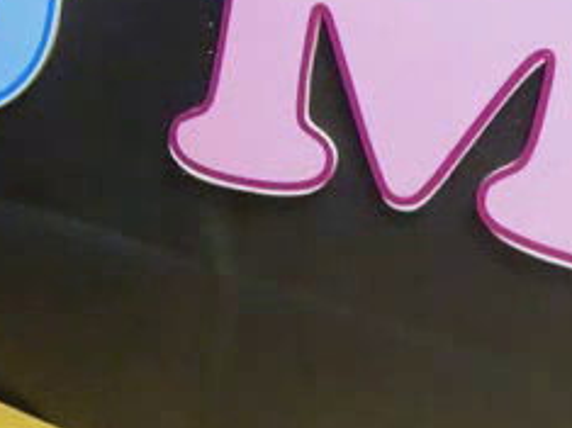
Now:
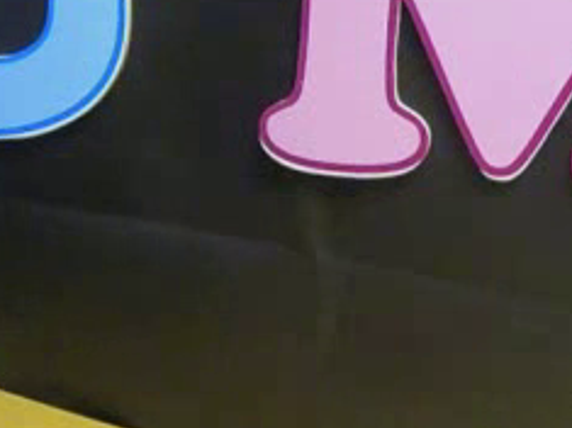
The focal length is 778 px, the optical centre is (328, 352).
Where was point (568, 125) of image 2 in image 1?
[477, 159]
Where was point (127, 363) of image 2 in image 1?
[33, 354]
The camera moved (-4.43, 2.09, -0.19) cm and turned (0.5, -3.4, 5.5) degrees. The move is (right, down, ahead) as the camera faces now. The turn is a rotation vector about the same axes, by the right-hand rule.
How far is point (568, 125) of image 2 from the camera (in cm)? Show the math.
Same point in image 1: (477, 159)
Lens distortion: too large to triangulate
Depth by eye ≈ 43.7 cm
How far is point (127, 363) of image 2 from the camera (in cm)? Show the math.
Same point in image 1: (33, 354)
Lens distortion: too large to triangulate
Depth by eye ≈ 68.8 cm
